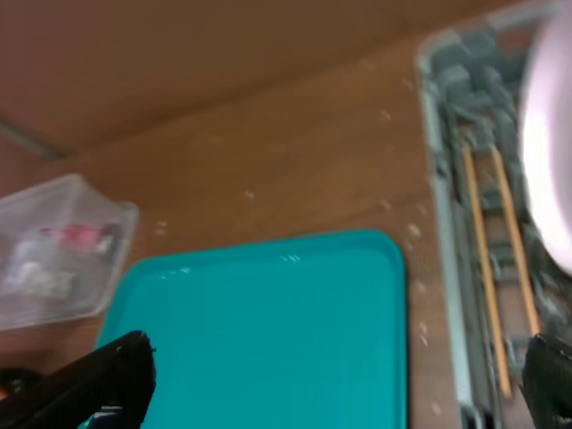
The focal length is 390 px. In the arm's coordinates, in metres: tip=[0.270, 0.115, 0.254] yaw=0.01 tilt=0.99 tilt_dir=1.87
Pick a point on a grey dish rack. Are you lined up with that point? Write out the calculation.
Grey dish rack: at (474, 57)
Going straight down, the gripper lands at: (454, 395)
Error right in the picture ≈ 0.055 m
Error up in the picture ≈ 0.310 m
Picture right, in the arm's axes = (cos(yaw), sin(yaw)) = (cos(0.01), sin(0.01)) = (1.000, 0.010)
Picture up, in the arm's axes = (-sin(yaw), cos(yaw)) = (-0.010, 1.000)
Move = error right × picture right + error up × picture up = 0.055 × (1.000, 0.010) + 0.310 × (-0.010, 1.000) = (0.052, 0.311) m
Goal = tip + move = (0.270, 0.115) + (0.052, 0.311) = (0.322, 0.426) m
Length of the move = √(0.052² + 0.311²) = 0.315 m
Lined up (within 0.02 m)? 0.315 ≥ 0.02, so no
